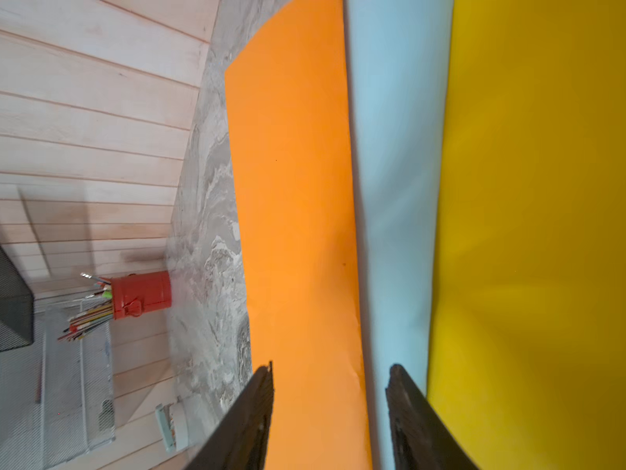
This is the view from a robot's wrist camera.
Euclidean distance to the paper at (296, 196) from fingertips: 10 cm
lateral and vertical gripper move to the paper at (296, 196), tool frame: 2 cm to the left, then 4 cm up
